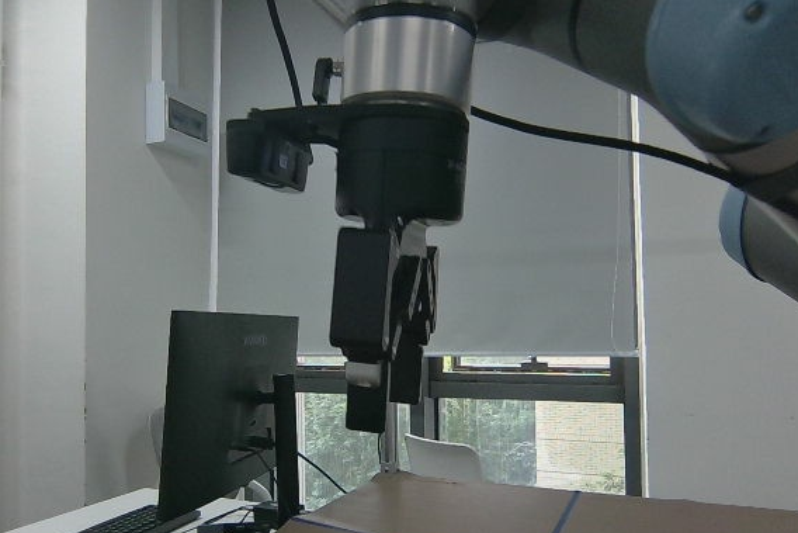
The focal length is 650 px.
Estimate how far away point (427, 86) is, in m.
0.35
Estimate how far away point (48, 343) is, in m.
2.30
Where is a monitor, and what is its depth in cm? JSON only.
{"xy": [226, 412], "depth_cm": 113.2}
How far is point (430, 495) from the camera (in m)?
1.22
